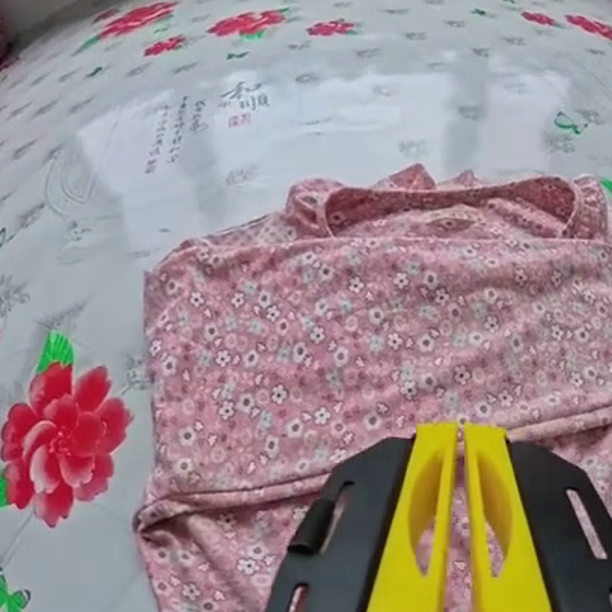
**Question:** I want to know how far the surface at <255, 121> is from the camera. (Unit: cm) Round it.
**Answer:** ~52cm.

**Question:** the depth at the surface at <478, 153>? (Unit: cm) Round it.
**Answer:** ~44cm.

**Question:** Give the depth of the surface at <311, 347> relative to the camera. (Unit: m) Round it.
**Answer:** ~0.31m.

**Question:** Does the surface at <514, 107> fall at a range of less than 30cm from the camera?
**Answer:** No.

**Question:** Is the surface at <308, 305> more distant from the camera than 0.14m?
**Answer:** Yes.

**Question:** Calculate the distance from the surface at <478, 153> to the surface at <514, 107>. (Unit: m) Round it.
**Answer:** ~0.13m.

